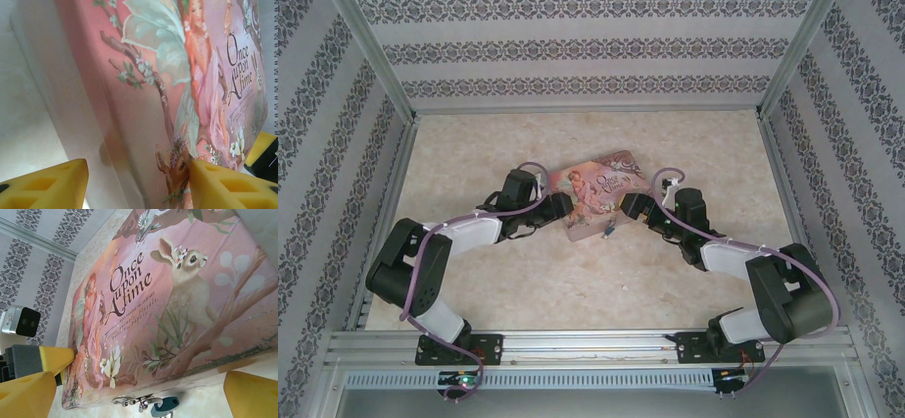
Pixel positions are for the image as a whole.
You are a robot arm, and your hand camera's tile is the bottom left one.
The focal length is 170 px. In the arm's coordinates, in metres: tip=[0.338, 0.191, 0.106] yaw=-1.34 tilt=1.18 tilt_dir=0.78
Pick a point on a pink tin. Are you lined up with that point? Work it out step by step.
Pink tin: at (182, 295)
Spot straight below the gripper: (153, 380)
Gap right in the image ≈ 0.029 m
Gap up in the image ≈ 0.044 m
Image right, in the arm's axes = (cos(yaw), sin(yaw)) = (cos(-1.34), sin(-1.34)) = (0.229, -0.973)
Image up, in the arm's axes = (-sin(yaw), cos(yaw)) = (0.973, 0.229)
Move = gap right × image right + gap up × image up = 0.029 × (0.229, -0.973) + 0.044 × (0.973, 0.229) = (0.049, -0.018) m
Target = tip + move = (0.338, 0.191) + (0.049, -0.018) = (0.387, 0.173) m
Distance to move = √(0.049² + (-0.018)²) = 0.052 m
Lined up (within 0.02 m)? 0.052 ≥ 0.02, so no
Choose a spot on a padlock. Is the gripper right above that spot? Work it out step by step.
Padlock: at (165, 405)
Spot straight below the gripper: (153, 380)
Gap right in the image ≈ -0.052 m (measured parallel to the ground, though from here the point appears right of the landing spot)
Gap up in the image ≈ -0.015 m
Image right, in the arm's axes = (cos(yaw), sin(yaw)) = (cos(-1.34), sin(-1.34)) = (0.229, -0.973)
Image up, in the arm's axes = (-sin(yaw), cos(yaw)) = (0.973, 0.229)
Move = gap right × image right + gap up × image up = -0.052 × (0.229, -0.973) + (-0.015) × (0.973, 0.229) = (-0.027, 0.047) m
Target = tip + move = (0.338, 0.191) + (-0.027, 0.047) = (0.311, 0.238) m
Distance to move = √((-0.027)² + 0.047²) = 0.054 m
Lined up (within 0.02 m)? 0.054 ≥ 0.02, so no
